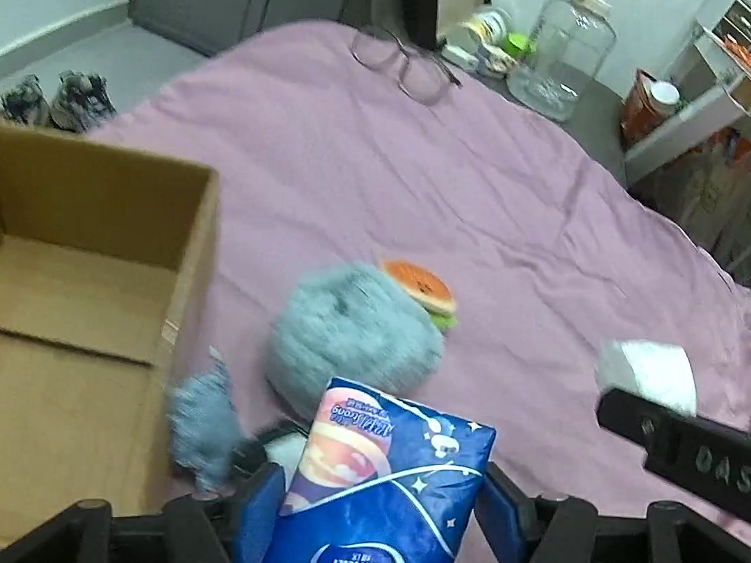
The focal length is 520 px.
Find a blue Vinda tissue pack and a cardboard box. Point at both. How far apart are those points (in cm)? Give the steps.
Blue Vinda tissue pack: pixel (372, 518), depth: about 12.7 cm
Cardboard box: pixel (5, 373), depth: about 24.0 cm
Difference across the image: about 21.5 cm
Depth difference = 24.0 - 12.7 = 11.3 cm
Straight-line distance = sqrt(difference across the image^2 + depth difference^2) = sqrt(21.5^2 + 11.3^2) = 24.3 cm
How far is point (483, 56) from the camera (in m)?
0.707
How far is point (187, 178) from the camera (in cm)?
25.0
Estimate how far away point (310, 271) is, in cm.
35.5
